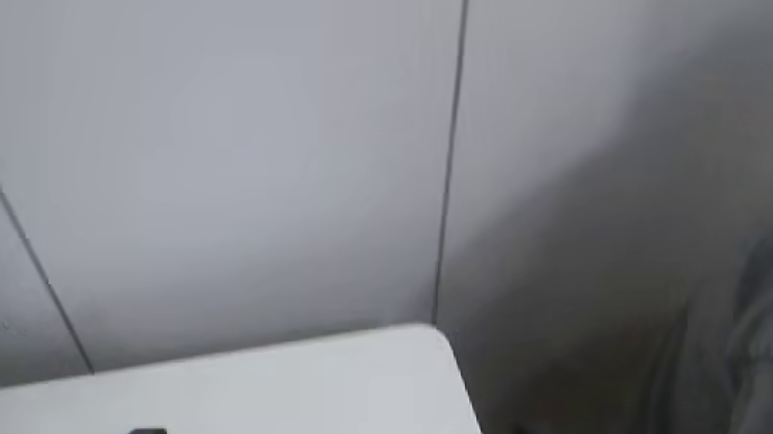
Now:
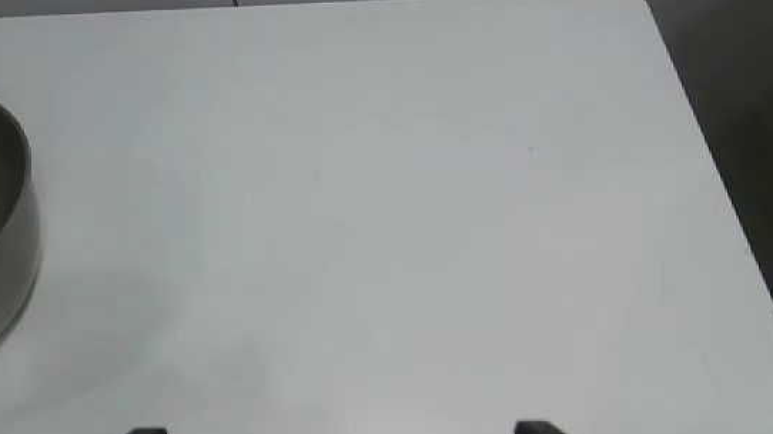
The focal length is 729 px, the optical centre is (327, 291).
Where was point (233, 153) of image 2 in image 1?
out of view
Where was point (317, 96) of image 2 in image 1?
out of view
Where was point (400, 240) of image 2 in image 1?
out of view
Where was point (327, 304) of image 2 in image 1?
out of view
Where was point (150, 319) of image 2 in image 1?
out of view
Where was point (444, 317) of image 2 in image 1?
out of view
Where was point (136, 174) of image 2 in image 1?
out of view
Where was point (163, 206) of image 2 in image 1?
out of view
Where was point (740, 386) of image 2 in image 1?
out of view
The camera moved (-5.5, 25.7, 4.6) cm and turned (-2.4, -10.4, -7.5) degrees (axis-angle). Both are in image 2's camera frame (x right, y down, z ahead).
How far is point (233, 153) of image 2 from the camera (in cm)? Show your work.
In image 1: out of view, so can't triangulate
Estimated depth ≈ 49.8 cm
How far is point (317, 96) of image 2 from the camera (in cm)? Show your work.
In image 1: out of view, so can't triangulate
Estimated depth ≈ 54.0 cm
